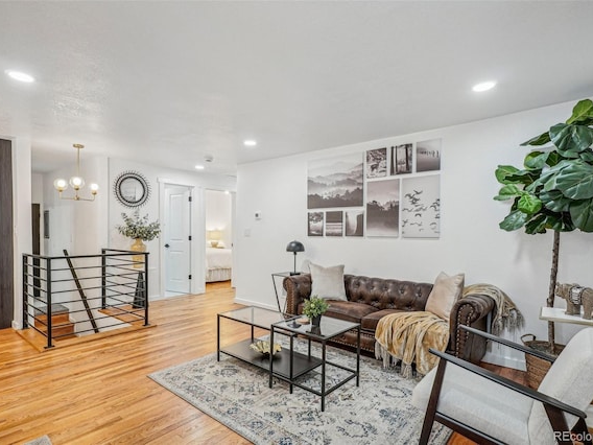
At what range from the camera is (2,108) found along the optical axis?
10.1 feet

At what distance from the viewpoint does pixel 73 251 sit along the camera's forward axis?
6045 mm

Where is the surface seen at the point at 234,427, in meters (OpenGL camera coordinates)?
(-0.42, -1.37, -2.18)

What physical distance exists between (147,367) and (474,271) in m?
3.43

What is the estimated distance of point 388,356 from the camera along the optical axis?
3.15 meters

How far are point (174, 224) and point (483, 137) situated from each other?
564 cm

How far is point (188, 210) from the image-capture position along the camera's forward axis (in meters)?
6.65

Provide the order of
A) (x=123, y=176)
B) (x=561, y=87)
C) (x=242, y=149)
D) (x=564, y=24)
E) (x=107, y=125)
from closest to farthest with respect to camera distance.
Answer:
1. (x=564, y=24)
2. (x=561, y=87)
3. (x=107, y=125)
4. (x=242, y=149)
5. (x=123, y=176)

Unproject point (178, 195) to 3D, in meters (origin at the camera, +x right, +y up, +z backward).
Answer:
(-2.48, 0.56, -6.79)

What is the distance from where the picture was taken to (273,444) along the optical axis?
2.02m

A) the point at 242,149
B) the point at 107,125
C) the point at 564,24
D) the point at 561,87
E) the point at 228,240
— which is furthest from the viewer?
the point at 228,240

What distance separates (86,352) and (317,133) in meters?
3.54

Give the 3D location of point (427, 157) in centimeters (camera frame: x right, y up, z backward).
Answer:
(150, 75, -383)

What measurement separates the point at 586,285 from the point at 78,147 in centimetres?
617

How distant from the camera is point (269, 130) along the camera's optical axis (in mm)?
3820

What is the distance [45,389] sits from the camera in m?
2.65

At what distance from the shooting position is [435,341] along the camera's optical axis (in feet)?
9.33

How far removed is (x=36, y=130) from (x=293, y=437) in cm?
433

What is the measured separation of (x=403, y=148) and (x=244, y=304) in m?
3.59

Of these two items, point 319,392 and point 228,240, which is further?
point 228,240

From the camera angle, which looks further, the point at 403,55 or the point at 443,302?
the point at 443,302

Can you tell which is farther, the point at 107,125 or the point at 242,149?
the point at 242,149

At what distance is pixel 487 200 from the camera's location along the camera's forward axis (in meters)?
3.44
